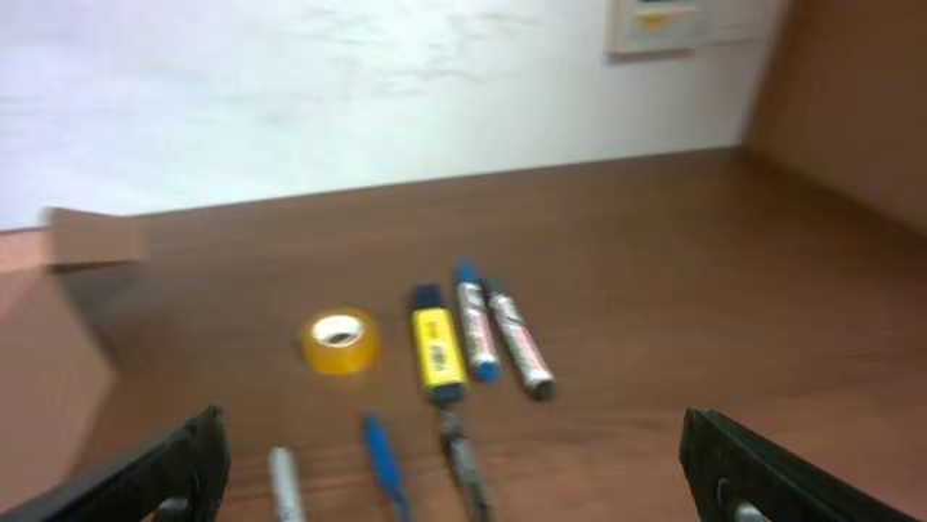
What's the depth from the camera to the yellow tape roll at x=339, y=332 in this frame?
The depth is 35.8 centimeters.
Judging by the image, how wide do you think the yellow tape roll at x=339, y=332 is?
5.4 centimeters wide.
